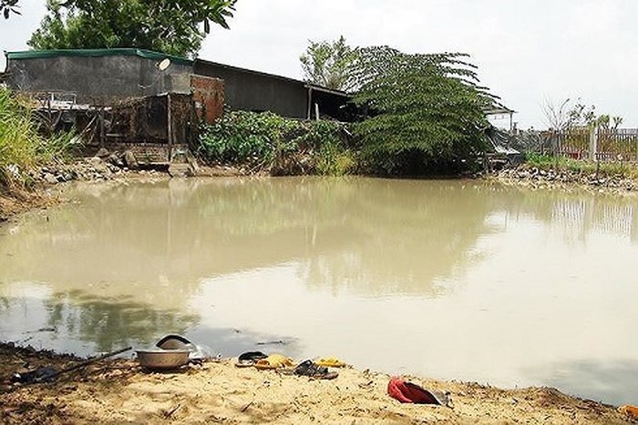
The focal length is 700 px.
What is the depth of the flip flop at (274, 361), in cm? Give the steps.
Edge pixels: (254, 365), (294, 364)
True size ≈ 24.1 cm
Size in pixels = √((294 − 254)² + (365 − 364)²) = 40 px
Distance = focal length × true size / size in pixels = 700 × 24.1 / 40 = 421.8 cm
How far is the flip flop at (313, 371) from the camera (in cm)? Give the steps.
Edge pixels: (295, 367), (338, 375)
True size ≈ 25.7 cm
Size in pixels = √((338 − 295)² + (375 − 367)²) = 44 px
Distance = focal length × true size / size in pixels = 700 × 25.7 / 44 = 408.9 cm
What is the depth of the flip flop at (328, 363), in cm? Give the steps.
Edge pixels: (314, 360), (346, 364)
True size ≈ 20.3 cm
Size in pixels = √((346 − 314)² + (364 − 360)²) = 32 px
Distance = focal length × true size / size in pixels = 700 × 20.3 / 32 = 444.1 cm
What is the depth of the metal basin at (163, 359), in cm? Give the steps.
Edge pixels: (136, 358), (189, 358)
True size ≈ 30.2 cm
Size in pixels = 189 − 136 = 53 px
Distance = focal length × true size / size in pixels = 700 × 30.2 / 53 = 398.9 cm
